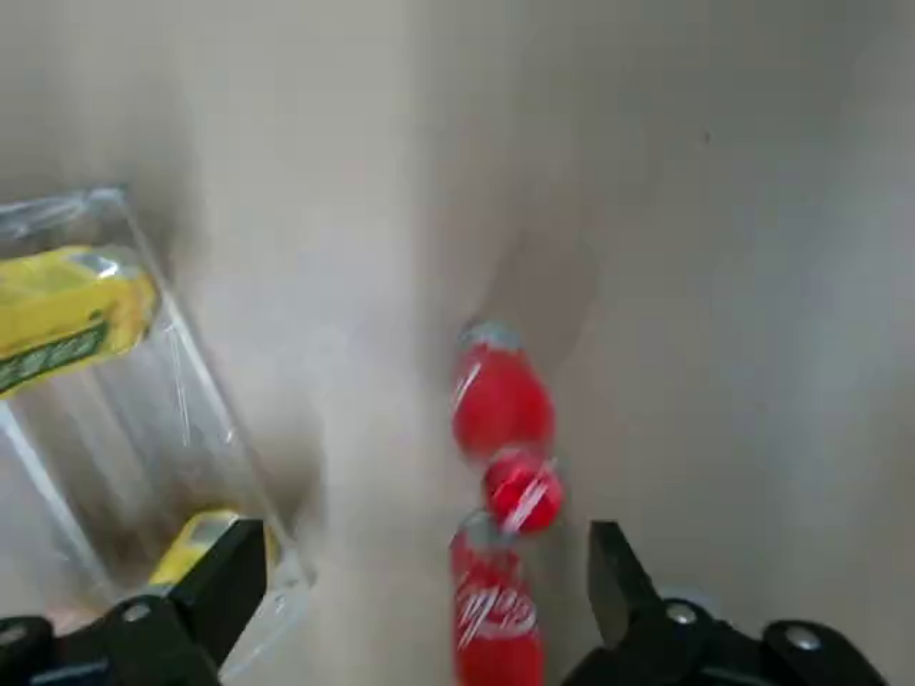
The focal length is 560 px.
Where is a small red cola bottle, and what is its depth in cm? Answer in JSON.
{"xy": [496, 635], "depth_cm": 30.1}
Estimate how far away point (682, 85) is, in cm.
33.6
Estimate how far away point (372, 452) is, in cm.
39.5
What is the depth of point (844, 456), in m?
0.40
